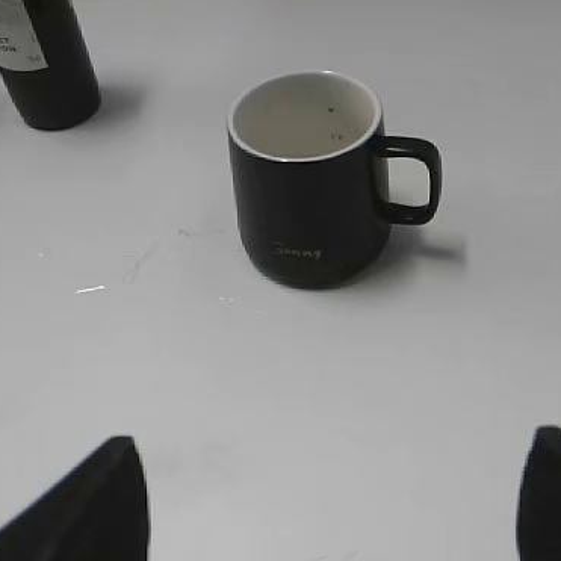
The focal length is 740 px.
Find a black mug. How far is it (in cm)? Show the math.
Position in the image: (304, 224)
Opposite edges: (324, 71), (350, 277)
Span in pixels = sqrt((350 - 324)^2 + (277 - 71)^2) = 208 px
Physical span: about 11.3 cm
Depth = focal length * physical span / span in pixels = 740 * 11.3 / 208 = 40.2 cm
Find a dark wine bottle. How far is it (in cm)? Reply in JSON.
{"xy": [32, 32], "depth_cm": 47.2}
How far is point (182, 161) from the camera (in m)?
0.497
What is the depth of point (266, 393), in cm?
37.7
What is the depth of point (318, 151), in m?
0.444
